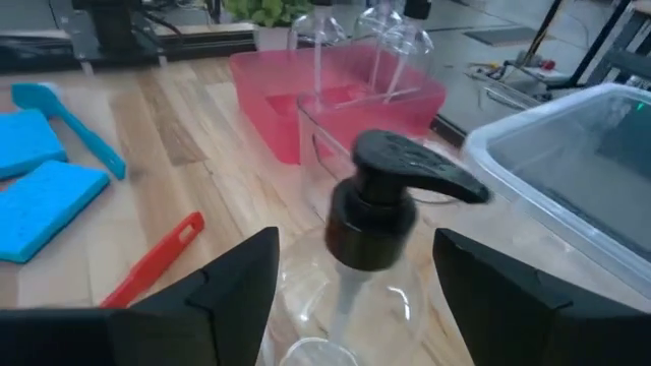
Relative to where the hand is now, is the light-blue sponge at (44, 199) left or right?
Left.

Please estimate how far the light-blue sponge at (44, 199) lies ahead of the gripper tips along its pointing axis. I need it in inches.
Roughly 6.2 in.

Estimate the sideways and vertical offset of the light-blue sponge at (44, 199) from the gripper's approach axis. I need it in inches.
9.8 in to the left, 2.0 in down.

